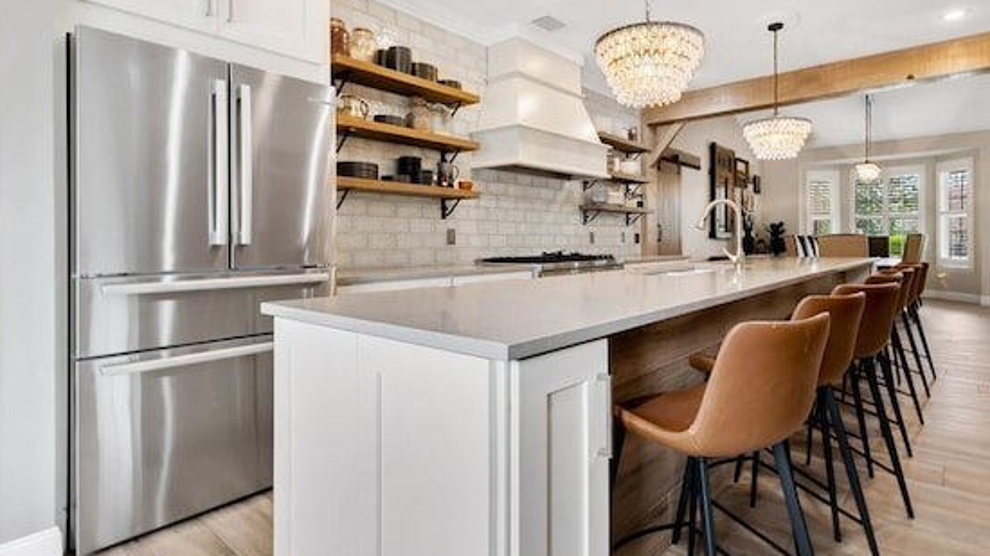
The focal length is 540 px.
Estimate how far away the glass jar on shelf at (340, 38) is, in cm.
299.8
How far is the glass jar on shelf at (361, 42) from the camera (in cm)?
318.0
